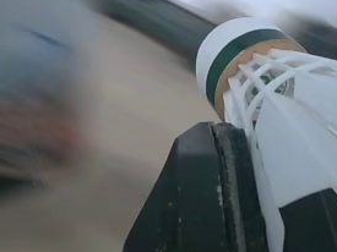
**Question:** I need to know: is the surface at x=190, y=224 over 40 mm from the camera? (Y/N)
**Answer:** Y.

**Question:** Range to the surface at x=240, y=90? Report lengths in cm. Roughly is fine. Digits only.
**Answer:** 10

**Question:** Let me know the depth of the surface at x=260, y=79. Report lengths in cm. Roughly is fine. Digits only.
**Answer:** 9

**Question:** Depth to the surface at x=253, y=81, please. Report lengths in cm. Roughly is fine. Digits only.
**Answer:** 10

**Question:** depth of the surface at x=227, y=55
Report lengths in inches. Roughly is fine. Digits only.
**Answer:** 4

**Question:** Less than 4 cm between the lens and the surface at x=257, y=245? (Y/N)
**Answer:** N.

